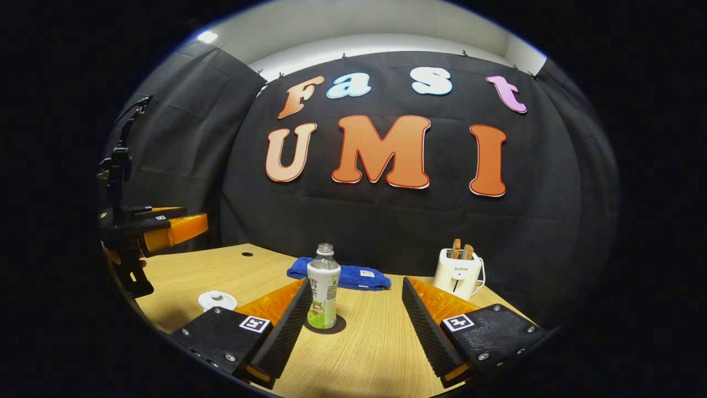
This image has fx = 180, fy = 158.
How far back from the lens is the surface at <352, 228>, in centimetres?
64.3 cm

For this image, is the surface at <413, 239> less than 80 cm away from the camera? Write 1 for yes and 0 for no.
1

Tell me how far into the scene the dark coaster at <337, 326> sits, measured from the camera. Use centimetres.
29.0 cm

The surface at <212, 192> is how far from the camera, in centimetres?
78.2 cm

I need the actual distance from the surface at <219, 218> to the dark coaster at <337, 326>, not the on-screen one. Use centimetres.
96.7 cm

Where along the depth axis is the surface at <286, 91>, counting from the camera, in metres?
0.865 m

